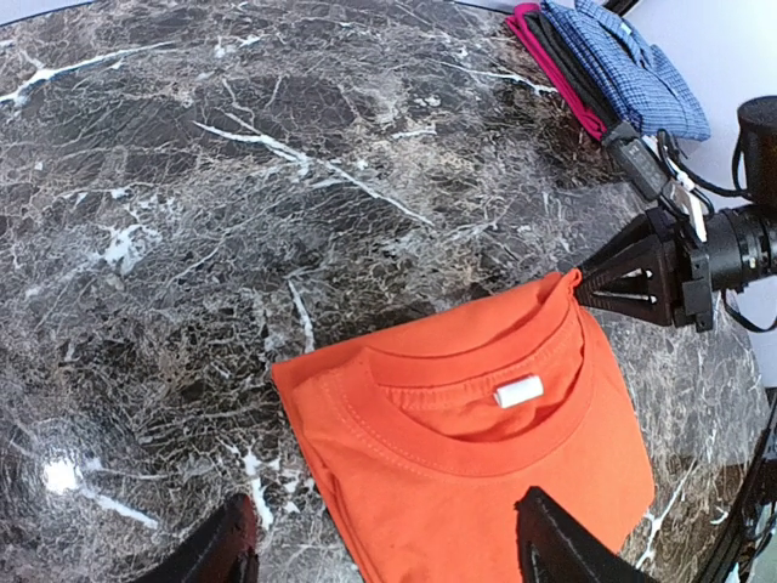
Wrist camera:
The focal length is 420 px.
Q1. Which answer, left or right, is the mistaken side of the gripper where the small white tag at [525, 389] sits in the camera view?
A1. left

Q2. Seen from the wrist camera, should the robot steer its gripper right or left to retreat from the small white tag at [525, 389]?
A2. left

